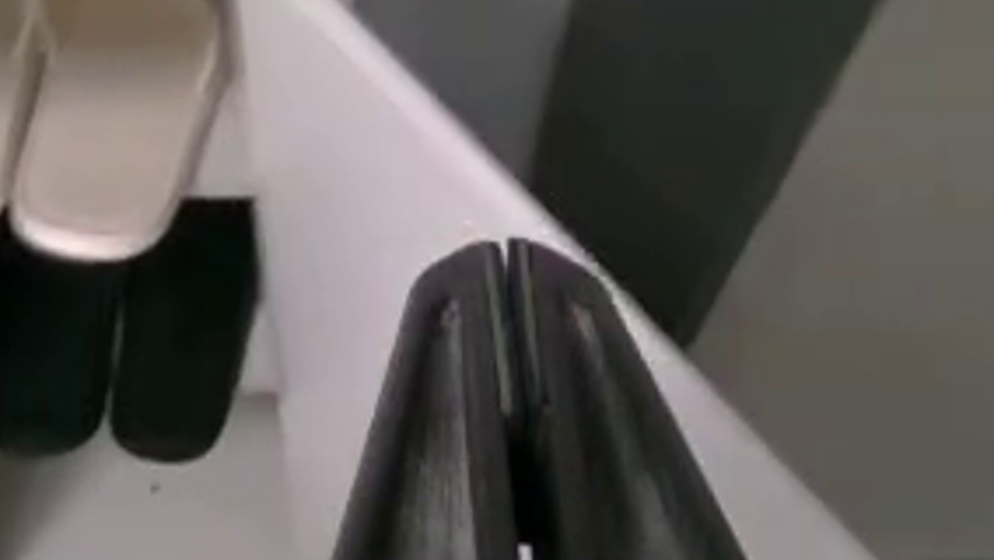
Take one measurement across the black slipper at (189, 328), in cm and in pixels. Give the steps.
Real size ≈ 8.3 cm
Opposite edges: (125, 321), (246, 336)
Size in the image = √((246 - 125)² + (336 - 321)²) = 122 px
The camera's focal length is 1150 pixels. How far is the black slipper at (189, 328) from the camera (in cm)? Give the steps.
Distance from the camera = focal length · real size / size in the image = 1150 · 8.3 / 122 = 78.2 cm
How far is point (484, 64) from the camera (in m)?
0.857
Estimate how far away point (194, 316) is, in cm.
78.4
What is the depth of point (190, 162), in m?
0.578
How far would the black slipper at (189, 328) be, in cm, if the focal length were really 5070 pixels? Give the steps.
Distance from the camera = focal length · real size / size in the image = 5070 · 8.3 / 122 = 344.9 cm
